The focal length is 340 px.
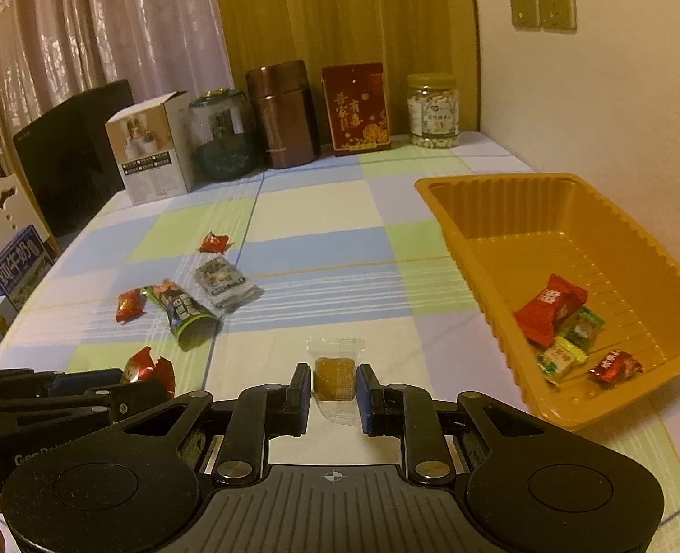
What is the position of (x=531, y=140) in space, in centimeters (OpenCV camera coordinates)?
(32.7, -23.5, 47.5)

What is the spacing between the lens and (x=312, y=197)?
475 millimetres

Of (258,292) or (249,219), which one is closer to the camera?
(258,292)

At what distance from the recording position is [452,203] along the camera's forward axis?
0.33 metres

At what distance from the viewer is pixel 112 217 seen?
0.55 metres

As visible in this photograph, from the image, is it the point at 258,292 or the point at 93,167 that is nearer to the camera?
the point at 258,292

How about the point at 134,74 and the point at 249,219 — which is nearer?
the point at 249,219

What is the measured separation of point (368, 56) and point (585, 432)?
2.195ft

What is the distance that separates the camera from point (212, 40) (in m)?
1.10

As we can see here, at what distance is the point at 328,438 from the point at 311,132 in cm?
52.3

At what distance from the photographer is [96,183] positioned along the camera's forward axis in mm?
706

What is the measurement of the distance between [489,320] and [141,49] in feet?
5.54

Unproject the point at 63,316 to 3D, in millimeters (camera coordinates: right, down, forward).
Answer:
(-361, 47, 330)

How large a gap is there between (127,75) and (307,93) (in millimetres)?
1287

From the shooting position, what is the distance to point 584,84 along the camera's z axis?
0.30m

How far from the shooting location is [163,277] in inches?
14.42

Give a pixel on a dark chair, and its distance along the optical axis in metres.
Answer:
(72, 155), 0.643 metres

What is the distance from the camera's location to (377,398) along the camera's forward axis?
0.10 m

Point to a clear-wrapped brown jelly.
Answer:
(335, 376)

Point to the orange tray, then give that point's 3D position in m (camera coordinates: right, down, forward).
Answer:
[483, 241], at (0.155, -0.039, 0.340)
